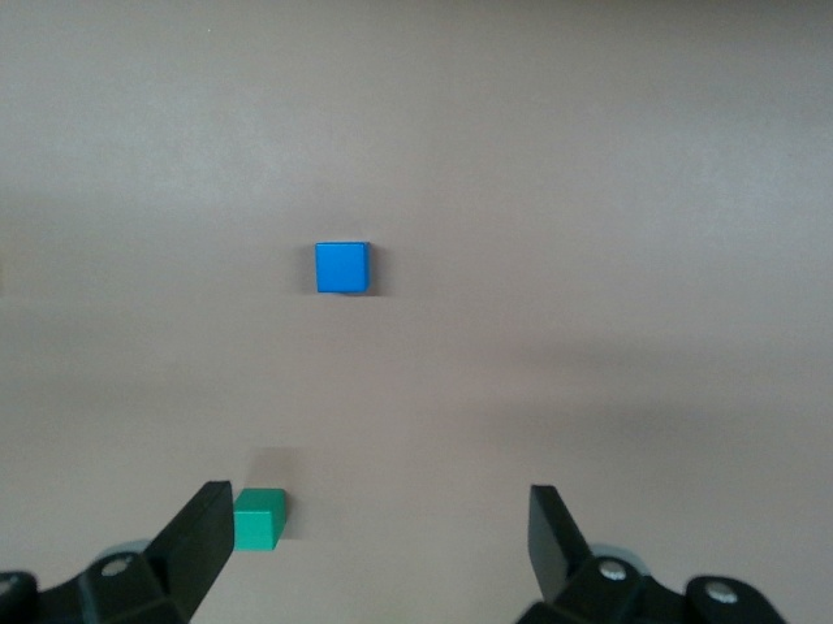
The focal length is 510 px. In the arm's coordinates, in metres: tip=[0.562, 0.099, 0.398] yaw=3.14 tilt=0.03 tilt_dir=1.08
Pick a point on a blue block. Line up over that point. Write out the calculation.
Blue block: at (342, 263)
Spot straight below the gripper: (411, 317)
Gap right in the image ≈ -0.066 m
Gap up in the image ≈ 0.063 m
Image right, in the arm's axes = (cos(yaw), sin(yaw)) = (cos(3.14), sin(3.14)) = (-1.000, 0.002)
Image up, in the arm's axes = (-sin(yaw), cos(yaw)) = (-0.002, -1.000)
Move = gap right * image right + gap up * image up = -0.066 * (-1.000, 0.002) + 0.063 * (-0.002, -1.000) = (0.066, -0.063) m
New position = tip + move = (0.562, 0.099) + (0.066, -0.063) = (0.628, 0.036) m
Length of the move = sqrt(0.066^2 + (-0.063)^2) = 0.091 m
Lined up before moving (within 0.02 m)? 0.091 >= 0.02, so no
